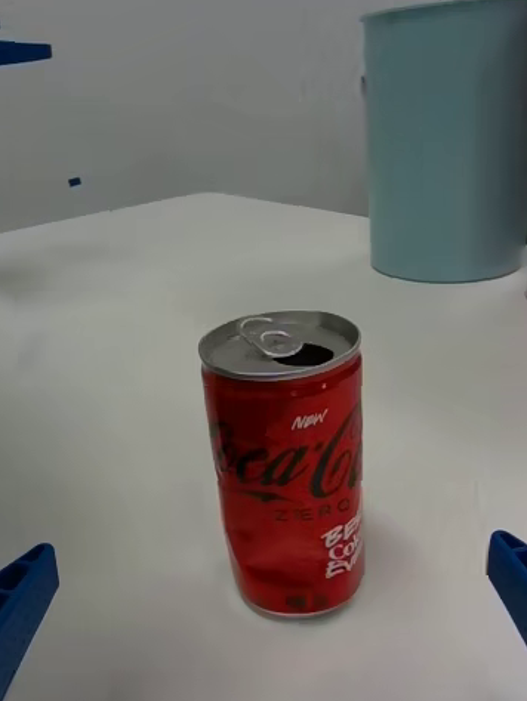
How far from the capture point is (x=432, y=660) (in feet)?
0.618

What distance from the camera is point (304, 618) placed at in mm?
208

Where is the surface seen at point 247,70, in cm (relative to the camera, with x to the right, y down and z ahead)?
(-4.3, -78.6, 168.1)

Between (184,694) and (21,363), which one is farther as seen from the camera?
(21,363)

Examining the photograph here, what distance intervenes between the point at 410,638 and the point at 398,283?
0.397 m

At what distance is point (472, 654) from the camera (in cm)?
18.9

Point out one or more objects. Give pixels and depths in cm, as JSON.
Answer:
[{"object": "can", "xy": [286, 468], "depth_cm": 17.7}]

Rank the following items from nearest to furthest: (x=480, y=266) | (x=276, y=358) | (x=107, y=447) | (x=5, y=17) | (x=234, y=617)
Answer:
(x=276, y=358)
(x=234, y=617)
(x=107, y=447)
(x=480, y=266)
(x=5, y=17)

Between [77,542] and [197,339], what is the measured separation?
22.9 centimetres

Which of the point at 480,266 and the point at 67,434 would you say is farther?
the point at 480,266

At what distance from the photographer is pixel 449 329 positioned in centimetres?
44.2

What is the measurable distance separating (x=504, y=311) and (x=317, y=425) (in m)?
0.347

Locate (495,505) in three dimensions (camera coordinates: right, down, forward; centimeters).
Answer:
(10.5, 7.0, 25.7)

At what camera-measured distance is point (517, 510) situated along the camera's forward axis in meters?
0.252

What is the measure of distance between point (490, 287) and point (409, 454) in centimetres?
27.5

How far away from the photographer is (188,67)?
5.184ft

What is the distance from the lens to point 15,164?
4.581 ft

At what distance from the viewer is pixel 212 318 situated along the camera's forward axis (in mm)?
503
